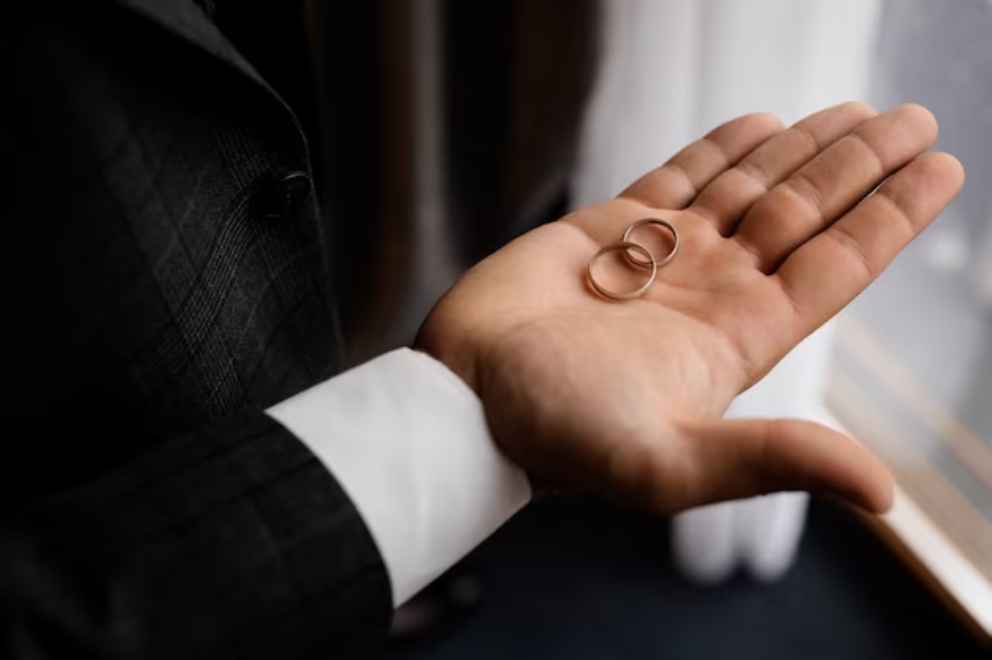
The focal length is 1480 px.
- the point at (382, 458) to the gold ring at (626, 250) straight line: 4.7 inches
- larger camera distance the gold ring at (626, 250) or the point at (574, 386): the gold ring at (626, 250)
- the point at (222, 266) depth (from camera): 16.6 inches
